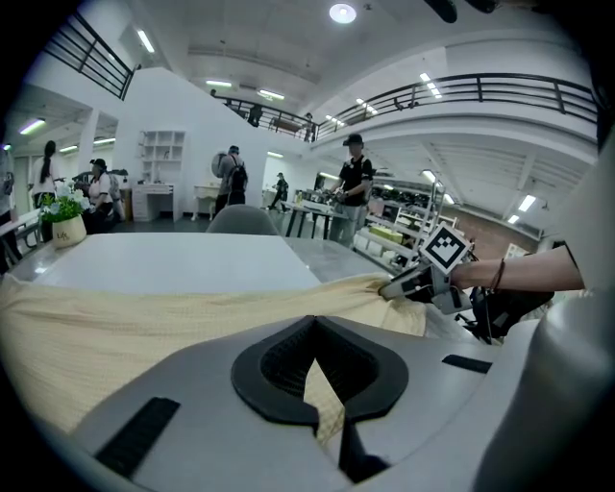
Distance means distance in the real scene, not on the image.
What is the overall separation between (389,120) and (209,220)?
4146 millimetres

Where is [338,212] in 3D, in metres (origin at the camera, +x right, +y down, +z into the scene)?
(0.353, -0.429, 1.898)

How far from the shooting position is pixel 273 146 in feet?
14.495

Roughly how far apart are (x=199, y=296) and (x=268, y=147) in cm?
398.5

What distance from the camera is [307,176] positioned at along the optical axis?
6161mm

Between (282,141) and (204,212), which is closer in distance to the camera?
(204,212)

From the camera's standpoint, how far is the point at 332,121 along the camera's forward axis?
14.068ft

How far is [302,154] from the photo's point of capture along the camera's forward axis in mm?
4959

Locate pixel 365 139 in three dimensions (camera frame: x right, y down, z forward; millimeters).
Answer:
(1167, -2306, 2679)

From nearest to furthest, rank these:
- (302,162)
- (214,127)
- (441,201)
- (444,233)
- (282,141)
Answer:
(444,233), (441,201), (214,127), (282,141), (302,162)

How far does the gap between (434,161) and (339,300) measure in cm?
384.5

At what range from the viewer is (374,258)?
3.150m

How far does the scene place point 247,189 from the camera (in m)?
3.274

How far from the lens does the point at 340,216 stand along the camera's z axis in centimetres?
180.2

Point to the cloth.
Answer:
(322, 400)

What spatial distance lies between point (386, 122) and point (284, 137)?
364.4 centimetres

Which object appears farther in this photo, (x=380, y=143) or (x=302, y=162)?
(x=302, y=162)

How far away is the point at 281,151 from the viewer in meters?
4.832
